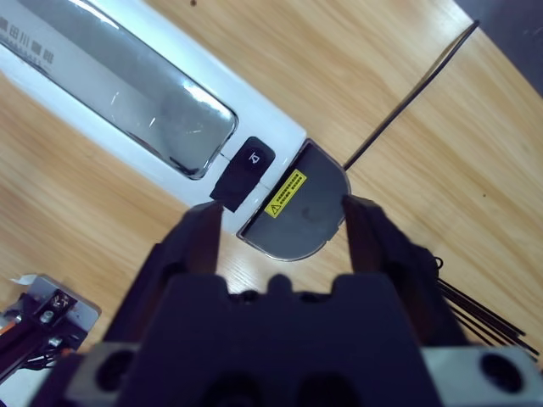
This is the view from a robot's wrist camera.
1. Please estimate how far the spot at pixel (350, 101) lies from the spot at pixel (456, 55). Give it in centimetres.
17 cm
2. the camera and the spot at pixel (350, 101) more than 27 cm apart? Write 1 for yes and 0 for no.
1
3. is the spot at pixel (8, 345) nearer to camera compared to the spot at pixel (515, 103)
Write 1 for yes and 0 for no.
1
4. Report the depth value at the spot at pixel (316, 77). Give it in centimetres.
36 cm
